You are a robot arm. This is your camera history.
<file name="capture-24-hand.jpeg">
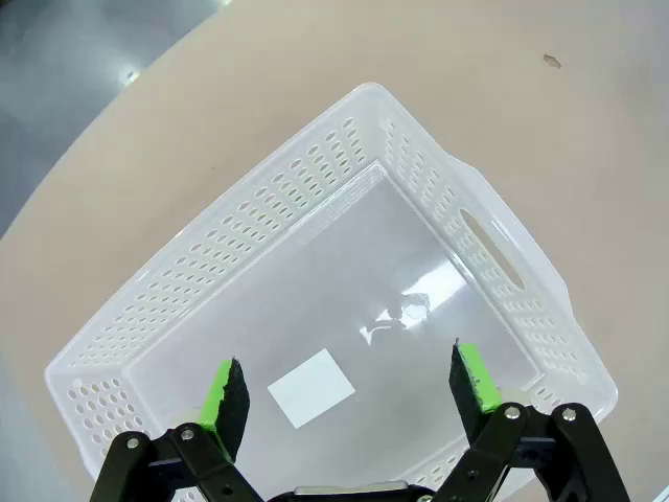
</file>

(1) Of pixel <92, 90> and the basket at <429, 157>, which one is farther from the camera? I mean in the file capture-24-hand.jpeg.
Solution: Pixel <92, 90>
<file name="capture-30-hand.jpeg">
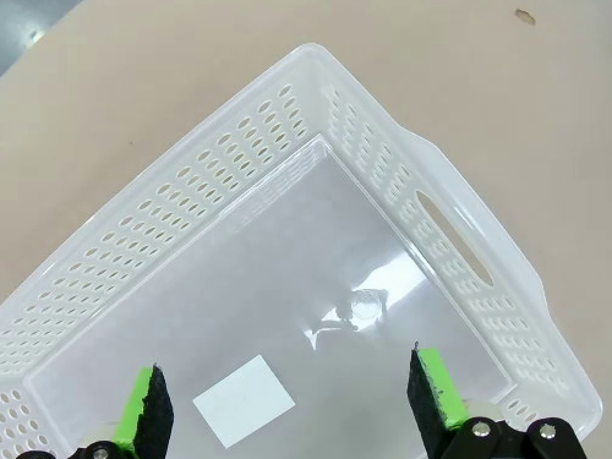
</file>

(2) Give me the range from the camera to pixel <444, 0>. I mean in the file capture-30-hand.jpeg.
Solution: 10.3 inches
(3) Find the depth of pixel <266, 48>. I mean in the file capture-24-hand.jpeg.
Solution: 10.9 inches
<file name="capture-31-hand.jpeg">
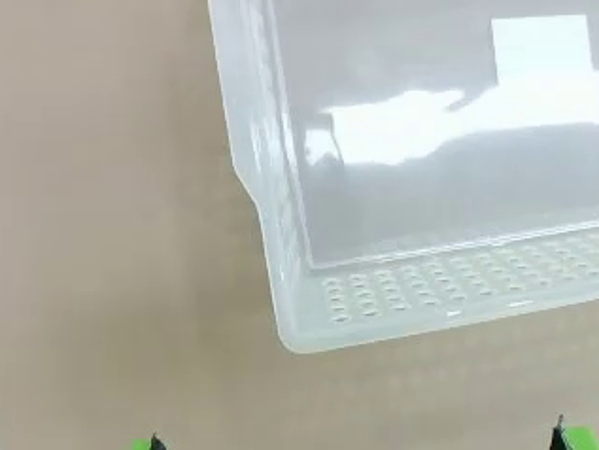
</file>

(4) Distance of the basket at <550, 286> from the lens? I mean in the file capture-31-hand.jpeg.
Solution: 10.5 inches
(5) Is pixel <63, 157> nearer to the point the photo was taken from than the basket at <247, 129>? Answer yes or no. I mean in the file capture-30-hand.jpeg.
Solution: No
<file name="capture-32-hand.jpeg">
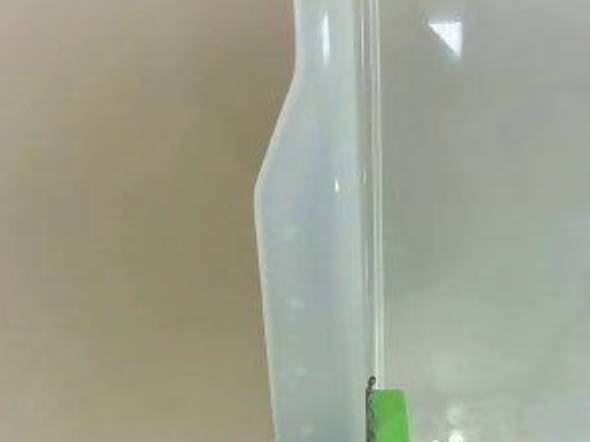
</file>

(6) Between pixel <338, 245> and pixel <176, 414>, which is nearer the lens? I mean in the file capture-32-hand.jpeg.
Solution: Pixel <338, 245>
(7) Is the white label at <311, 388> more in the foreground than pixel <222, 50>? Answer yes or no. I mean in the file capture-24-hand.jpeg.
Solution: Yes
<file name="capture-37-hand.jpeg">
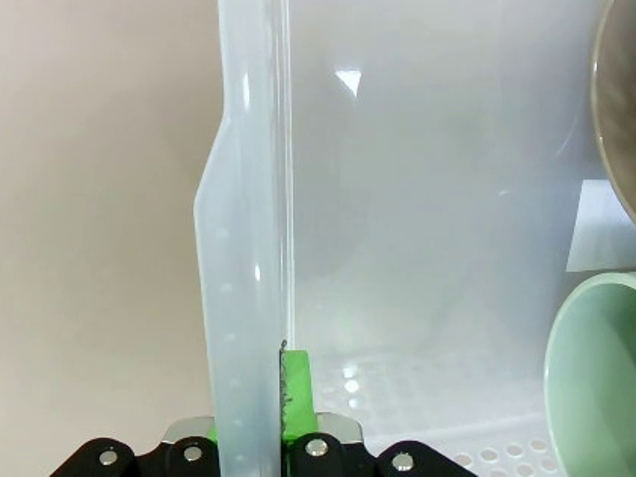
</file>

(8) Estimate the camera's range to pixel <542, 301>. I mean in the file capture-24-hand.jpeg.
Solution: 6.7 inches
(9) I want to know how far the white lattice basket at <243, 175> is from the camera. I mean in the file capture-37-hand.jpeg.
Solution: 3.9 inches
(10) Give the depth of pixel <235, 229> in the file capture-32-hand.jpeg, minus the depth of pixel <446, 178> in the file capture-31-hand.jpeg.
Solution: -3.1 inches
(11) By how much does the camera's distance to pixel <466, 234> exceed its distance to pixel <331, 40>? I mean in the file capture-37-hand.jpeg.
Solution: 1.4 inches
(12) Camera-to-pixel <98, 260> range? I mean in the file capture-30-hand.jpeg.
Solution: 8.4 inches
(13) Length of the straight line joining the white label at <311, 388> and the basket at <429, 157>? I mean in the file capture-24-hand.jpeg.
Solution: 6.5 inches
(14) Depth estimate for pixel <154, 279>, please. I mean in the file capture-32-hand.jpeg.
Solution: 10.1 inches
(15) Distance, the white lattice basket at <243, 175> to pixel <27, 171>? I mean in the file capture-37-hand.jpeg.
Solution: 7.1 inches
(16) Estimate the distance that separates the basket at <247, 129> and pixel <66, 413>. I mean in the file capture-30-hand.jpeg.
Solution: 8.6 inches
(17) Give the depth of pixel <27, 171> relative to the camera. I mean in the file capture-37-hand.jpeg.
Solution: 9.1 inches
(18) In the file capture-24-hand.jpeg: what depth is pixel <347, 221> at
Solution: 9.9 inches
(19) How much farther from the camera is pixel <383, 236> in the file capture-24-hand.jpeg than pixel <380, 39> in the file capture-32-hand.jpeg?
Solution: 2.1 inches
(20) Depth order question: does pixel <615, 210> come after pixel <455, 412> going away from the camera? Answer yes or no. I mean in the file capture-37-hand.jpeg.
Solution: No
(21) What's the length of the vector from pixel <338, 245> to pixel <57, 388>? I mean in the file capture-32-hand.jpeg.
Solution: 8.9 inches
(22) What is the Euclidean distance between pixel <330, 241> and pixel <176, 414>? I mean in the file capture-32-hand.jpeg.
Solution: 7.9 inches
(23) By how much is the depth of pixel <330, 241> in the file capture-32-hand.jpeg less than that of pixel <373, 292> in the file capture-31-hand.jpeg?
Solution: 7.6 inches
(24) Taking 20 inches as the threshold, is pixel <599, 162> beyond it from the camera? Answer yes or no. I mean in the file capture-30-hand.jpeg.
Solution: No
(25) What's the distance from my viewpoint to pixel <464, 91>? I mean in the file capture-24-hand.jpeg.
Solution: 9.7 inches
